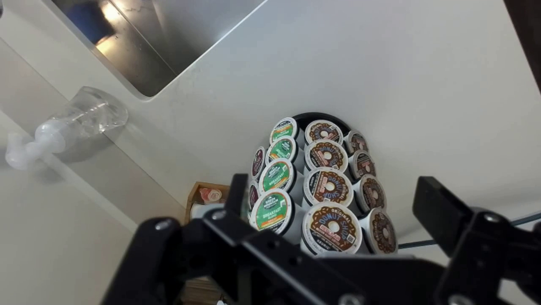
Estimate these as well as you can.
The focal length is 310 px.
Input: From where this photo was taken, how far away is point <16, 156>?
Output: 357 mm
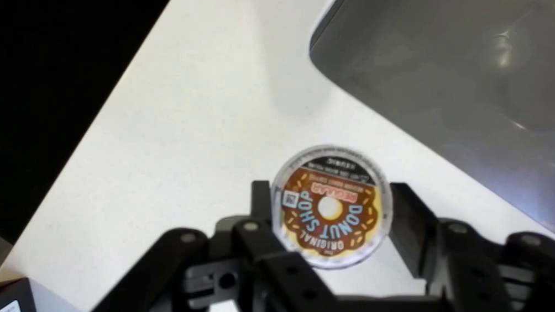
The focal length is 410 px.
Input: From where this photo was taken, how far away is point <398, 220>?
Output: 157 mm
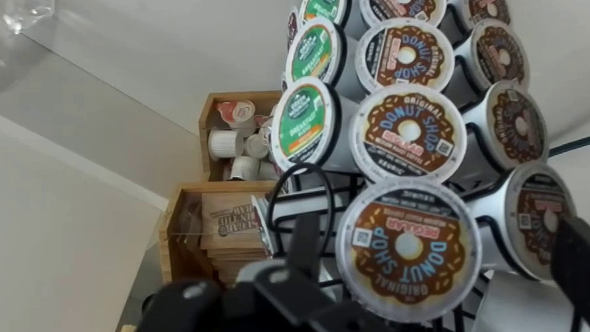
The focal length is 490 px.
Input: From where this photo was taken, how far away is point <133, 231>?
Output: 520 mm
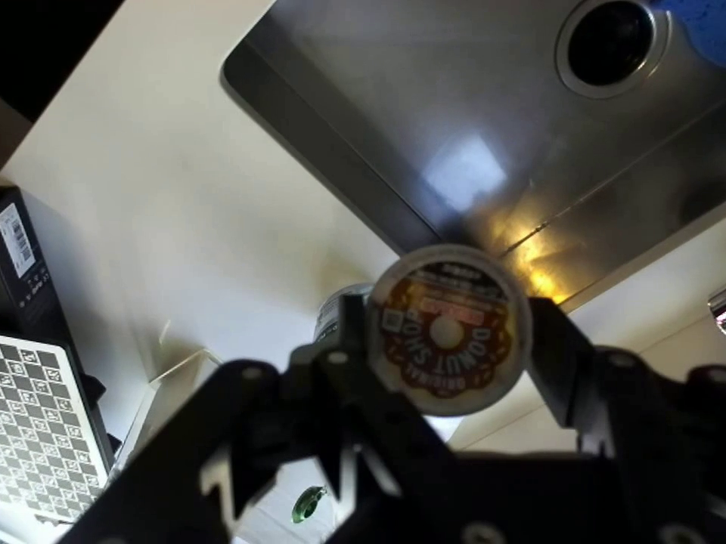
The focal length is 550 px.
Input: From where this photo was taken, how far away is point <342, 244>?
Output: 541 mm
